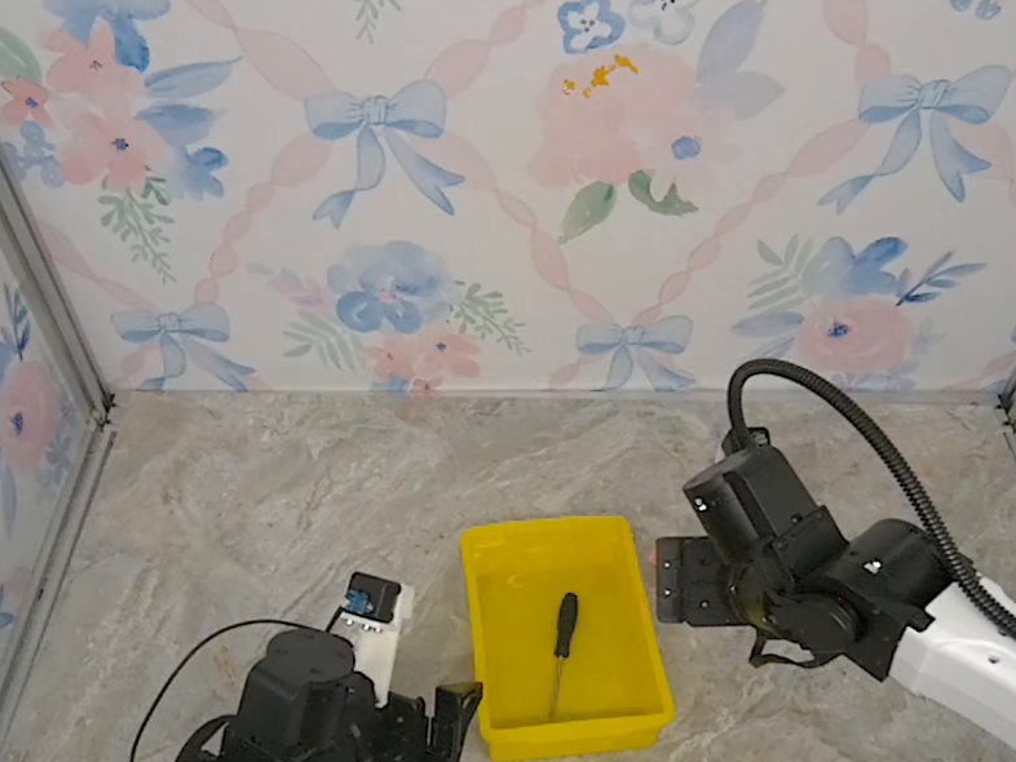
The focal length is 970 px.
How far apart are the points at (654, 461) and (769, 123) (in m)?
0.396
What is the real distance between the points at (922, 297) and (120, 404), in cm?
100.6
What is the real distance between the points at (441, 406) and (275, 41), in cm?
46.3
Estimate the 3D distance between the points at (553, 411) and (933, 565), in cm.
71.5
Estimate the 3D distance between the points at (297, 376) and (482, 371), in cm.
23.7
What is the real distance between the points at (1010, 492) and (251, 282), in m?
0.923
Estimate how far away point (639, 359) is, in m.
1.223
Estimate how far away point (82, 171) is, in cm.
101.5
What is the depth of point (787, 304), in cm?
115.9
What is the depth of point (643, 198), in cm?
104.9
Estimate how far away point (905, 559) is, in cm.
54.6
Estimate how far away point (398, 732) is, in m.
0.699
